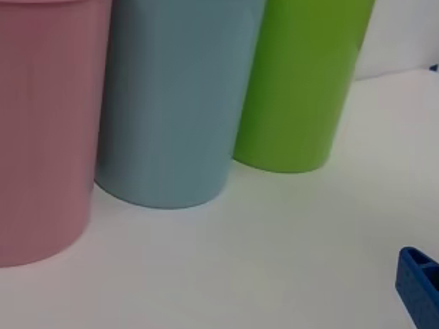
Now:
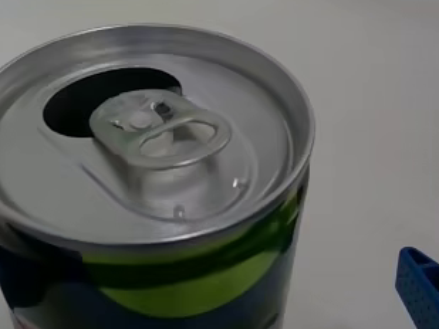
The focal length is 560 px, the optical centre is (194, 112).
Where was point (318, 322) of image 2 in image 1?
out of view
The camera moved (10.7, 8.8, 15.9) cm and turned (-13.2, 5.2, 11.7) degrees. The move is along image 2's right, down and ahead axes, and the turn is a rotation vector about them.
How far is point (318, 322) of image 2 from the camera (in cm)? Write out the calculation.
Same point in image 1: out of view, so can't triangulate
Depth ≈ 16.8 cm
